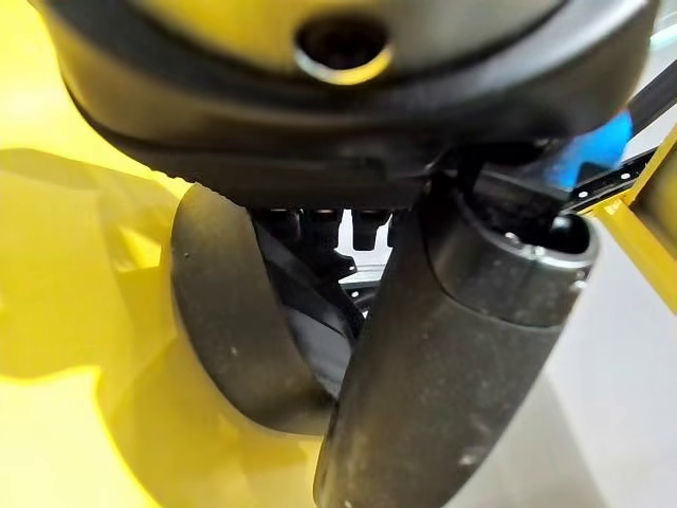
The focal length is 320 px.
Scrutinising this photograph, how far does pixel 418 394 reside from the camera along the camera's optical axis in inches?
2.47

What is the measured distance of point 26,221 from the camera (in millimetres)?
88

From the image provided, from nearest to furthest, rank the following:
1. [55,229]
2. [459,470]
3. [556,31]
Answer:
[556,31] < [459,470] < [55,229]

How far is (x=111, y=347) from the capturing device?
0.296ft

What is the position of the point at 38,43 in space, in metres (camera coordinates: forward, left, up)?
(0.117, 0.119, 0.084)

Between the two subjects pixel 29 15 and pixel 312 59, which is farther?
pixel 29 15

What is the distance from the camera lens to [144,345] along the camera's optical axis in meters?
0.10

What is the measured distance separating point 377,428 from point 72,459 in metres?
0.07

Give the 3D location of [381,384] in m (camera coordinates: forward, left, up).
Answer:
(0.067, -0.006, -0.025)

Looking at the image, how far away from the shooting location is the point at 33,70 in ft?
0.36

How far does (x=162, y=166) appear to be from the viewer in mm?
60

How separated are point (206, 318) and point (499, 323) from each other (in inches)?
3.58

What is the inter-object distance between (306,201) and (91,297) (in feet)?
0.23

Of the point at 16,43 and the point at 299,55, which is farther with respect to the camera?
the point at 16,43

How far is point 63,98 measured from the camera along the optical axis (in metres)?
0.12

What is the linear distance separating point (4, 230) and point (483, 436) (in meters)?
0.13

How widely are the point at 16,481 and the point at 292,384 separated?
0.07m

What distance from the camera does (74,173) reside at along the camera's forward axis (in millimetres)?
105

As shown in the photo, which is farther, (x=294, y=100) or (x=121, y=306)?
(x=121, y=306)

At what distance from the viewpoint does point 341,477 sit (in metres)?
0.08

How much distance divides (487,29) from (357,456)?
8.5cm

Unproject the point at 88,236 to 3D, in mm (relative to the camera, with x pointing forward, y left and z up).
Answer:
(100, 82, 9)

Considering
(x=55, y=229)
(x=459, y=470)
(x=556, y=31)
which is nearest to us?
(x=556, y=31)
